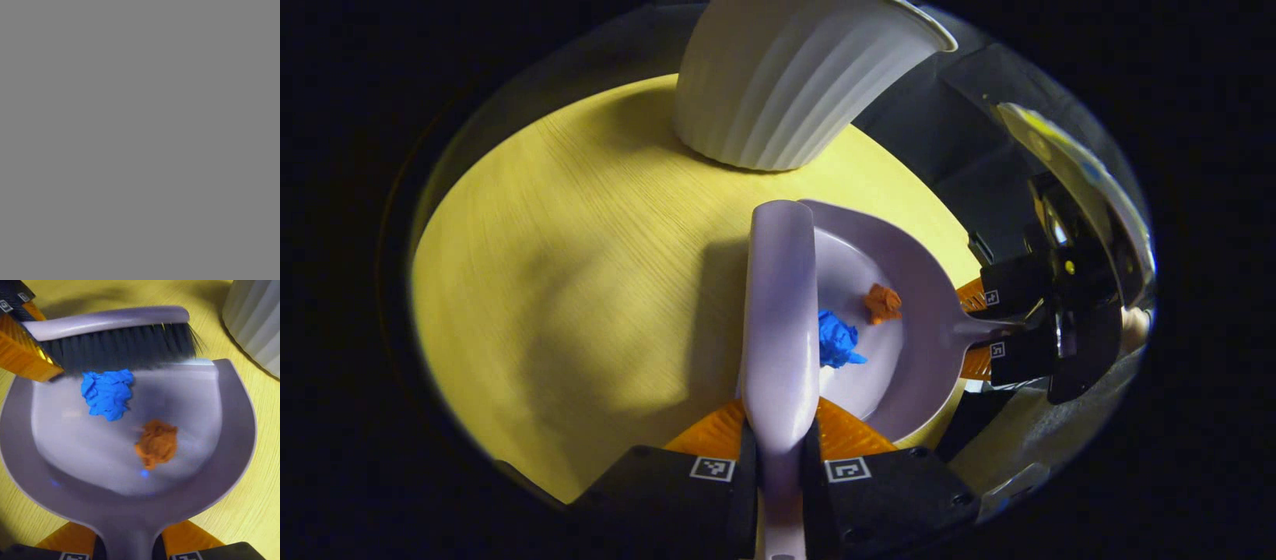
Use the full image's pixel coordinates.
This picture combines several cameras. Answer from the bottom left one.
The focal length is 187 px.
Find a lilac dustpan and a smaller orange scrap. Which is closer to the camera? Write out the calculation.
Lilac dustpan: pixel (103, 503), depth ≈ 13.2 cm
Smaller orange scrap: pixel (156, 443), depth ≈ 15.4 cm
Compare the depths: 13.2 < 15.4
Answer: lilac dustpan
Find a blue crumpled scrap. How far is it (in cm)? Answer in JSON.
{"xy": [107, 393], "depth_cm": 16.3}
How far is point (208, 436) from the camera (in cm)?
15.6
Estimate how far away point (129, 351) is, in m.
0.14
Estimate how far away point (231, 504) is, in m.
0.15
